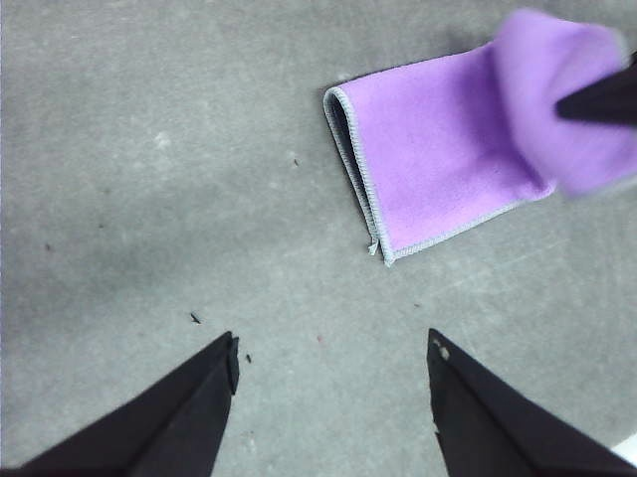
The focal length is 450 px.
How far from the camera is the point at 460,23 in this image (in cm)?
34.2

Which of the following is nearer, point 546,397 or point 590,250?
point 546,397

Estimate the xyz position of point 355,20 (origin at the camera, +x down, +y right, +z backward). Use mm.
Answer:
(-154, 17, -320)

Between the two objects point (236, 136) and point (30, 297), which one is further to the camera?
point (236, 136)

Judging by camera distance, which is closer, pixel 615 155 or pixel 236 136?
pixel 615 155

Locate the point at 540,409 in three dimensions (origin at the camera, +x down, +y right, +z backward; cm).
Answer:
(3.3, 4.0, -8.7)

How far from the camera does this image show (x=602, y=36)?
0.826ft

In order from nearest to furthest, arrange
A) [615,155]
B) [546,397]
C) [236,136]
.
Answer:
[615,155] → [236,136] → [546,397]

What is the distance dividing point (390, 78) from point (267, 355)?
19.3 centimetres

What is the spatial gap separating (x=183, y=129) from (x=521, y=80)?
20.8cm

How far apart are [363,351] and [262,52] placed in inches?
8.13

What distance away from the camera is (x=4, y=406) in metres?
0.235

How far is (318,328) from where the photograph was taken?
28.4 cm

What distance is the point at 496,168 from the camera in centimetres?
31.3

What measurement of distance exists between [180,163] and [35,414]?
0.516 ft

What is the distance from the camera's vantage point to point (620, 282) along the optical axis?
0.348 meters

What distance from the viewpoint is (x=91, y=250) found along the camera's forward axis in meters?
0.256

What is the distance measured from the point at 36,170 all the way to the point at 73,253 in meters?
0.051

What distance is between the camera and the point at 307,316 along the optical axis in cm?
28.3

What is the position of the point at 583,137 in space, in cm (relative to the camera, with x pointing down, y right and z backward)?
(-5.5, 13.8, -24.8)

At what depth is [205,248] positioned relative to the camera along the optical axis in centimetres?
27.3

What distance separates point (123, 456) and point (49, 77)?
0.266 meters

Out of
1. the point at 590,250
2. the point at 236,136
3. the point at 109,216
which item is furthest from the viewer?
the point at 590,250
